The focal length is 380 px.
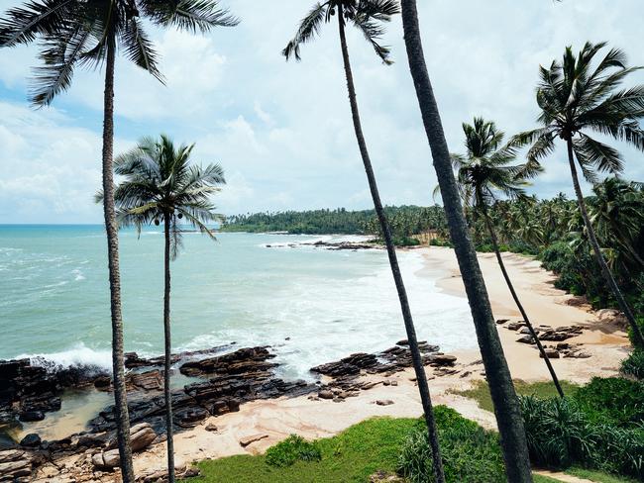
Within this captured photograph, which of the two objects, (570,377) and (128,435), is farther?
(570,377)

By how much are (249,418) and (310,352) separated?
393 inches

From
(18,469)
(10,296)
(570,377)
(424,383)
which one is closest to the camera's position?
(424,383)

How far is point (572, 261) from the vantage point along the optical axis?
106ft

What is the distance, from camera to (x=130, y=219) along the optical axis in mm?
10258

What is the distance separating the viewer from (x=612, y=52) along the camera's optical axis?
38.2ft

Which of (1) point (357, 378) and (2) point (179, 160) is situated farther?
(1) point (357, 378)

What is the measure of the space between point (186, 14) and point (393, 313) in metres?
31.6

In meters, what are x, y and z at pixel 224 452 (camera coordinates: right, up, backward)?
(-3.41, -7.40, -13.43)

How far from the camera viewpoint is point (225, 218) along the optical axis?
11.1 meters

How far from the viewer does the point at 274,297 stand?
144ft

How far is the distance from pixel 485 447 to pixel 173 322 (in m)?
29.8

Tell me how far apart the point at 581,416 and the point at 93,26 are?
14.1 meters

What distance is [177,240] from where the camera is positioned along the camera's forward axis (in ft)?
40.1

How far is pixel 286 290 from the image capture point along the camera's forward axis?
4797 cm

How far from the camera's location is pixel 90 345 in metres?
26.5

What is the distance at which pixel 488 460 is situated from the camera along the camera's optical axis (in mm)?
9148

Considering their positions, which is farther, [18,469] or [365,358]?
[365,358]

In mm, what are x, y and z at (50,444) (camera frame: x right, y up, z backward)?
(-10543, -7893, -14891)

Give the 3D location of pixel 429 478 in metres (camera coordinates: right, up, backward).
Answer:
(2.58, -5.70, -9.23)

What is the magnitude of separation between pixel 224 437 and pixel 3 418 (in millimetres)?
10960

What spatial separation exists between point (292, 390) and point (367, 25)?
17.1 m

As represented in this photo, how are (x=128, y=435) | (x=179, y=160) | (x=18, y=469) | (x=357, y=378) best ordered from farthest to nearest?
(x=357, y=378) → (x=18, y=469) → (x=179, y=160) → (x=128, y=435)
